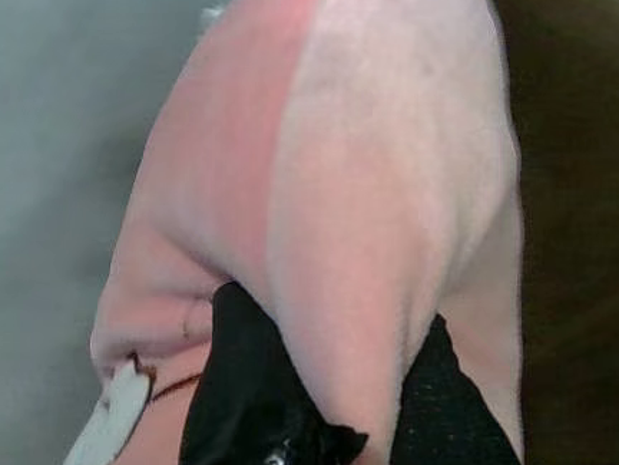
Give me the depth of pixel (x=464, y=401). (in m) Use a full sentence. The camera sees pixel (x=464, y=401) at a depth of 0.062 metres.
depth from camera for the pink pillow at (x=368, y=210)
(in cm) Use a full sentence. Along the camera's viewing axis, the pink pillow at (x=368, y=210) is 6.5 centimetres out.
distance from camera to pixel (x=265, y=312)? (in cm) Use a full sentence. Along the camera's viewing axis, pixel (x=265, y=312) is 6.8 centimetres out.
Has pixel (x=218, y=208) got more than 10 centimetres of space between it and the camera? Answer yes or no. No.
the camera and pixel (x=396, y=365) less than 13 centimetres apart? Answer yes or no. Yes.
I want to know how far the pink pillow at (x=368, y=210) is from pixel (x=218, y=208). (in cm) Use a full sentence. The pink pillow at (x=368, y=210) and pixel (x=218, y=208) are 2.5 centimetres apart.
